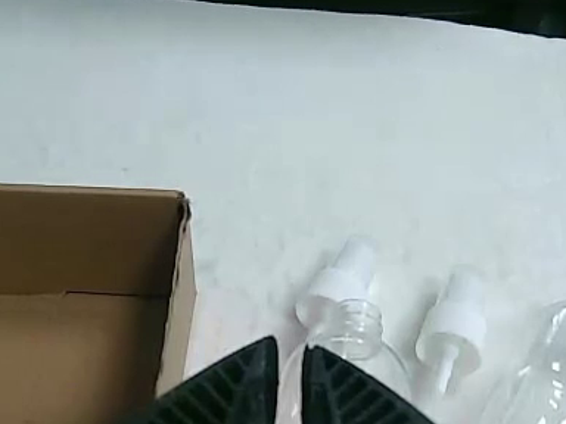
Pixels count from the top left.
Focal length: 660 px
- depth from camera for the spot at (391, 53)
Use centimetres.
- 45.8 centimetres
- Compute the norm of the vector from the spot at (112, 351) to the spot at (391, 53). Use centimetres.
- 28.8 centimetres
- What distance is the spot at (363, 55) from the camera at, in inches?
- 17.9 inches
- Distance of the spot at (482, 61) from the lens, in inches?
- 17.8 inches
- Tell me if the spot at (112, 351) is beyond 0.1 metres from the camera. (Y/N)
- Y
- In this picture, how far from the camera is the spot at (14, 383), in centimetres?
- 25.7 centimetres
